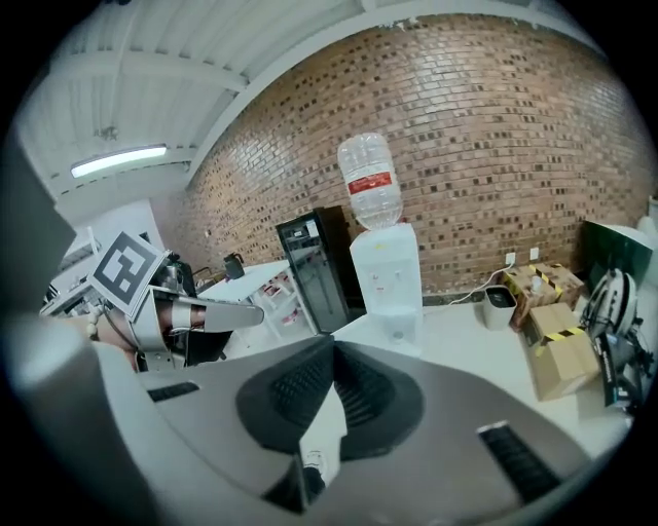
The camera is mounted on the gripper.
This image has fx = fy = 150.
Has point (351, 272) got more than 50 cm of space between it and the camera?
Yes
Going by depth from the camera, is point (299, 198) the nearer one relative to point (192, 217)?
Yes
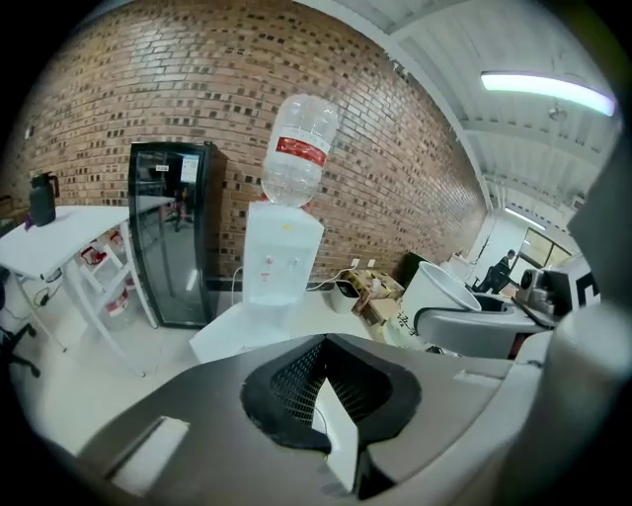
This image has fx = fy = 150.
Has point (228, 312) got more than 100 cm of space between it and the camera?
No
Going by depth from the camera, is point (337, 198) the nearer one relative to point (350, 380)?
No
